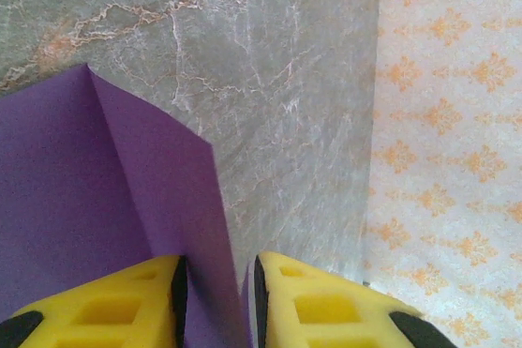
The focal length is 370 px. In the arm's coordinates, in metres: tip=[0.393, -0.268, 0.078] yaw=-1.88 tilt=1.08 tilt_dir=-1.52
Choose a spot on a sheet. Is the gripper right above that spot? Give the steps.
Sheet: pixel (35, 191)
Where the gripper would land: (73, 230)
Error right in the image ≈ -0.011 m
Error up in the image ≈ 0.016 m
Image right, in the arm's axes = (cos(yaw), sin(yaw)) = (cos(-1.88), sin(-1.88)) = (-0.304, -0.953)
Image up, in the arm's axes = (-sin(yaw), cos(yaw)) = (0.953, -0.304)
Move = error right × image right + error up × image up = -0.011 × (-0.304, -0.953) + 0.016 × (0.953, -0.304) = (0.019, 0.006) m
Target = tip + move = (0.393, -0.268) + (0.019, 0.006) = (0.412, -0.262) m
Distance to move = √(0.019² + 0.006²) = 0.01992 m
Lined up (within 0.02 m)? 0.01992 < 0.02, so yes
